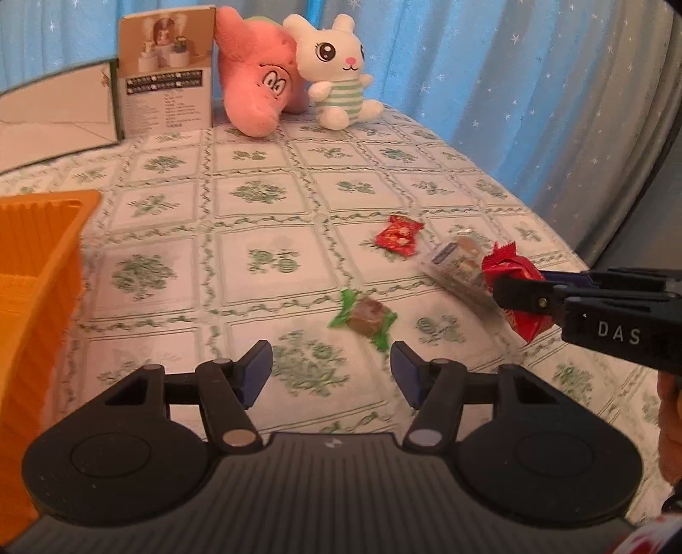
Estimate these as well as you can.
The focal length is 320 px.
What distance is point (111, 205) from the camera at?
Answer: 24.8 centimeters
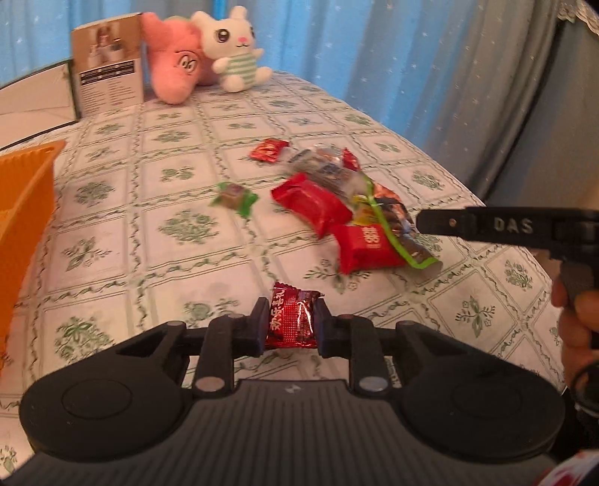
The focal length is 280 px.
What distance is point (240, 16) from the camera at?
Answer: 42.2 centimeters
